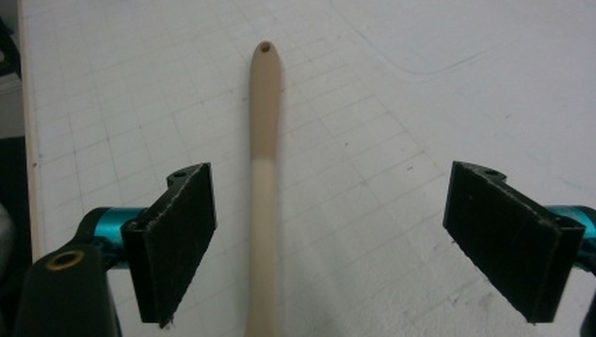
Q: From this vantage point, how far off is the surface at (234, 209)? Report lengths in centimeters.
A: About 18.8 centimeters.
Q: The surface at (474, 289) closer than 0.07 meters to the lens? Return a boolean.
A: False
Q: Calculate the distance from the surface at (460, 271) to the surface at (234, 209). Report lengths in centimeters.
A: About 13.2 centimeters.
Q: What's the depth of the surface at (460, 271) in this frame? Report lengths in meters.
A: About 0.164 meters.
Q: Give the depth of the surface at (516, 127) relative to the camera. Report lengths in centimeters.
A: About 21.0 centimeters.
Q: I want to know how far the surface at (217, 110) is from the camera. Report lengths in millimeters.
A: About 230 millimeters.
